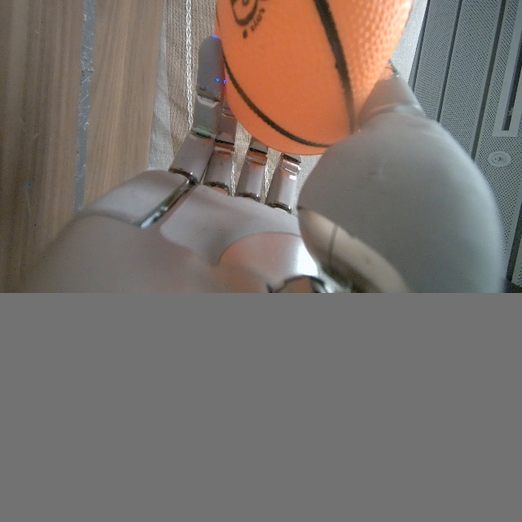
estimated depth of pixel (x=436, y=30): 108.9 cm
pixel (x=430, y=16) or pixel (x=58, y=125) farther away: pixel (x=430, y=16)
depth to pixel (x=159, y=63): 44.5 cm
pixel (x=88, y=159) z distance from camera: 23.2 cm
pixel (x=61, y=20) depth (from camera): 17.3 cm
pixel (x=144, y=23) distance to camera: 34.6 cm
